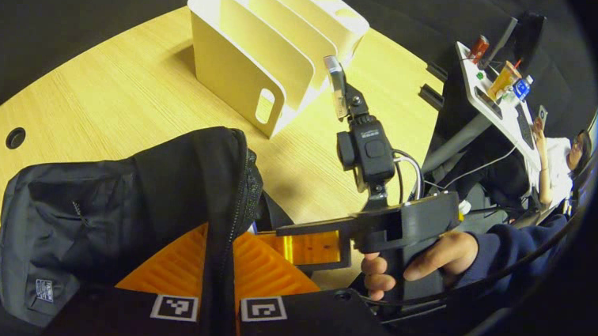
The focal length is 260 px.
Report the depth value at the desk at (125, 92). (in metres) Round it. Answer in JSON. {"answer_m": 0.38}
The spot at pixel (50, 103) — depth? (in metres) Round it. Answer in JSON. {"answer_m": 0.31}
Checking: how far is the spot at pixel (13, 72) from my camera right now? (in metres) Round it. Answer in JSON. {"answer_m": 0.22}
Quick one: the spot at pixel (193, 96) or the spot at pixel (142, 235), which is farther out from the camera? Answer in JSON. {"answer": "spot at pixel (193, 96)"}
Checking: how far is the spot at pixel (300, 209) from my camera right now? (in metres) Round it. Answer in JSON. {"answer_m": 0.42}
